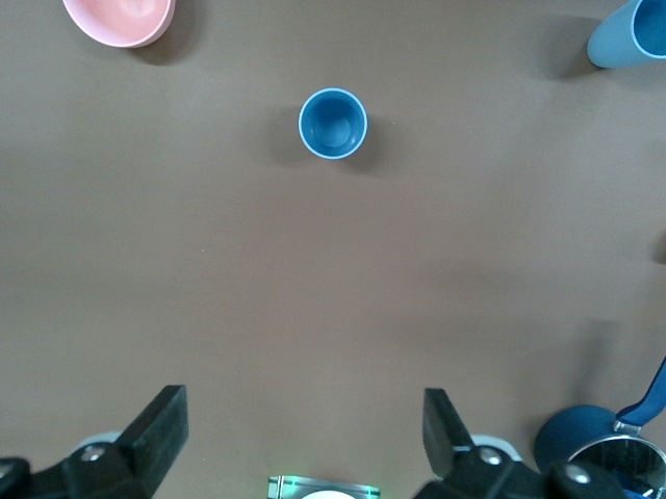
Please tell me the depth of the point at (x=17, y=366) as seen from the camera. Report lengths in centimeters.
Depth: 66.6 cm.

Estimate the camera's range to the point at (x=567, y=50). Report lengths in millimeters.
The point at (x=567, y=50) sits about 534 mm away.

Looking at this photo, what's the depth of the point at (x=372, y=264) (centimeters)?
Maybe 60.9 cm.

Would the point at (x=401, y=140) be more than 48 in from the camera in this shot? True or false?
False

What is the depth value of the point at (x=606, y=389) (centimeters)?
The camera is 64.8 cm from the point at (x=606, y=389).

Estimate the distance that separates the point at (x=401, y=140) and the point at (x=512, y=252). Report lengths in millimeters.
235 mm

